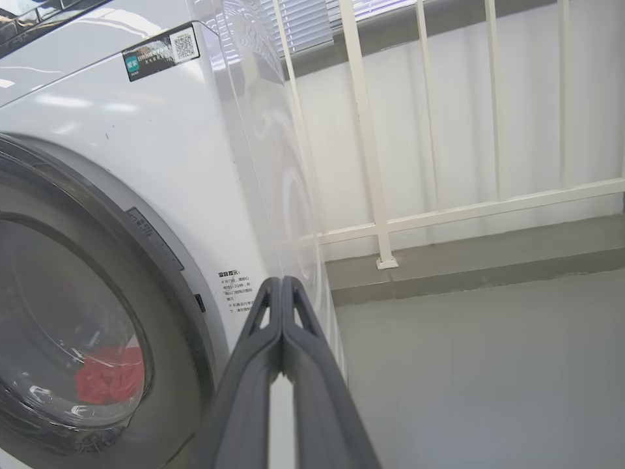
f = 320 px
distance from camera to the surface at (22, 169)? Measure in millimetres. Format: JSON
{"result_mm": 226}
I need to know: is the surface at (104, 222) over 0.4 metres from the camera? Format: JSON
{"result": false}
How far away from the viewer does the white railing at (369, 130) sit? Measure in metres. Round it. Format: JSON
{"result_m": 0.97}
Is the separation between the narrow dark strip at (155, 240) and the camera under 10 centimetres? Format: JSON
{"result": false}
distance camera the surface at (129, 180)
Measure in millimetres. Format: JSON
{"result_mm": 266}
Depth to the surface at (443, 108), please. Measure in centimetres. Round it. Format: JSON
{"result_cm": 104}
